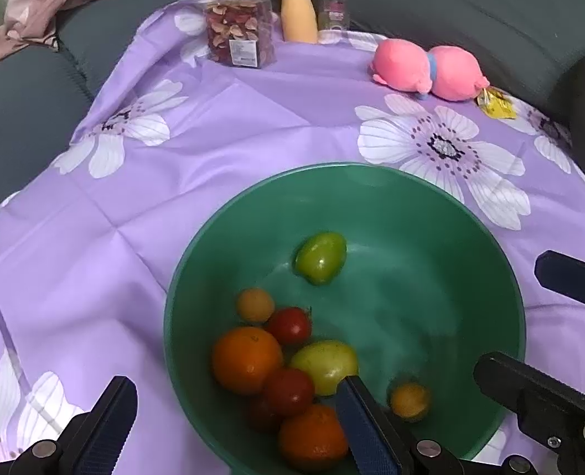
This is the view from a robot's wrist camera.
Tell me the distance from the viewpoint to the point at <145, 71>. Measure in centimetres. Just the number. 44.7
Find the real distance, not the image one, between the point at <68, 74> and the point at <219, 364>. Measure in centimetres. Just the number. 50.3
Give me the depth of the point at <187, 89>. Measure in centimetres. Just the number. 46.1
I need to know: is the point at <66, 139> nearer the camera than the point at <207, 140> is? Reply YES or NO. NO
Give me the range from the camera to the point at <219, 364>. Measure in centimetres. Just the number. 19.1
I want to know how far the point at <68, 74> is from the camera. Measure in centimetres. Just the number. 40.8
Does the gap between the lens and the point at <514, 168> exceed 26 centimetres? Reply YES or NO. YES
Measure how far the point at <145, 71> and the point at <207, 140> are from each other. Measure in centimetres. Just the number. 22.1
